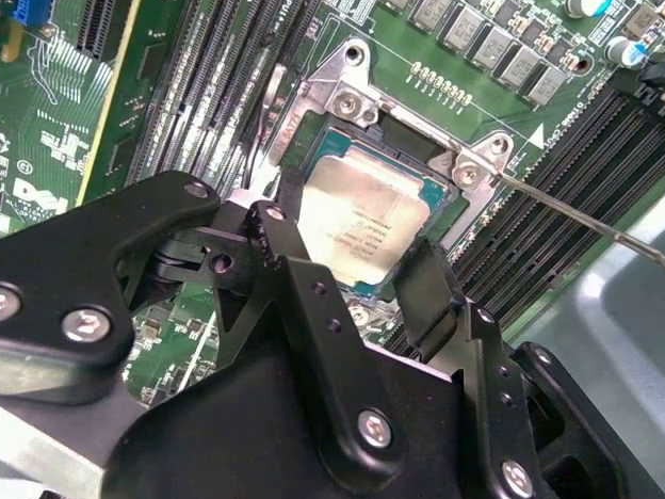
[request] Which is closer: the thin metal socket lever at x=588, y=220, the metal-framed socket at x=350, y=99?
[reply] thin metal socket lever
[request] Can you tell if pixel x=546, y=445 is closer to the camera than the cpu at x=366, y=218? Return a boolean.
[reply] True
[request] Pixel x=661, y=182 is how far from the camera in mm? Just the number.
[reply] 147
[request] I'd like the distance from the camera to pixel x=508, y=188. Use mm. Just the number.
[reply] 150
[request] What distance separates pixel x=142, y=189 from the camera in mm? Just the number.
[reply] 93
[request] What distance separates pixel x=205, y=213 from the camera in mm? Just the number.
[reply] 100
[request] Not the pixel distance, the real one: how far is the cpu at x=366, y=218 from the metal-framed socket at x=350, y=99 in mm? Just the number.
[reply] 40
